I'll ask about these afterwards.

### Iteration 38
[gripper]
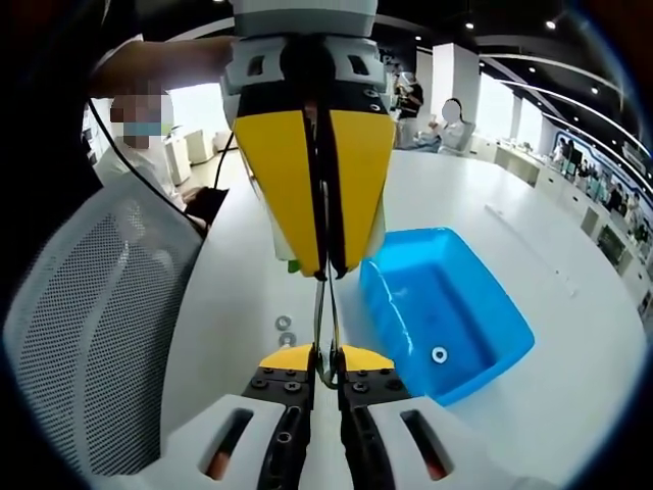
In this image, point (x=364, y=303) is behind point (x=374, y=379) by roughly 14.0 cm.
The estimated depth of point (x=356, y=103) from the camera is 6.1 cm.
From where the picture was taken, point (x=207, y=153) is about 322.9 cm away.
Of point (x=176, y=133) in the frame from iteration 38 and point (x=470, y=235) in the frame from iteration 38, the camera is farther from point (x=176, y=133) in the frame from iteration 38.

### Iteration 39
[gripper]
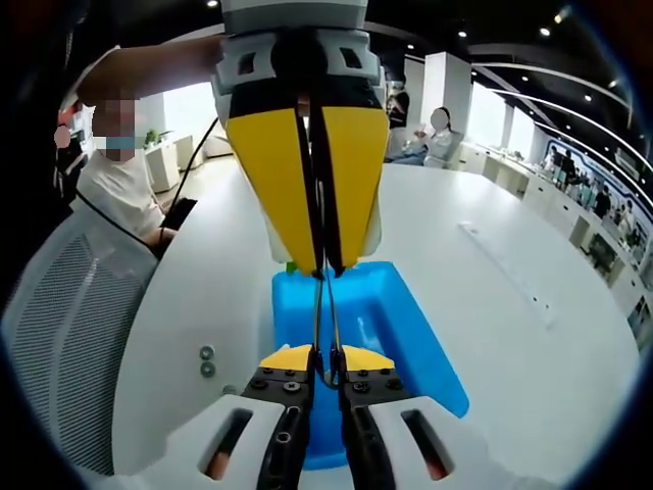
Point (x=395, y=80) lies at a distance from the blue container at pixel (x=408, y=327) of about 186.8 cm.
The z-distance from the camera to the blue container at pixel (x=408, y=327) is 17.6 cm.
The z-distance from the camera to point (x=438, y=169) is 78.3 cm.
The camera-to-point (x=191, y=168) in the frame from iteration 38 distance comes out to 313.1 cm.
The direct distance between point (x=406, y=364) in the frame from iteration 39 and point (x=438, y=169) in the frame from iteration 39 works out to 84.9 cm.
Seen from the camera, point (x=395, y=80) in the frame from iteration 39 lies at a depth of 128.3 cm.
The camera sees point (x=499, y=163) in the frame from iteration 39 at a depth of 206.3 cm.
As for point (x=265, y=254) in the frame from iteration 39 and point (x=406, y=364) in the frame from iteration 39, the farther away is point (x=265, y=254) in the frame from iteration 39.
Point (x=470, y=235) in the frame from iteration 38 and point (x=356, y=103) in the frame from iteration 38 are 33.7 cm apart.
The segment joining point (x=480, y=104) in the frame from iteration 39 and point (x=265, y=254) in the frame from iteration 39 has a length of 480.0 cm.
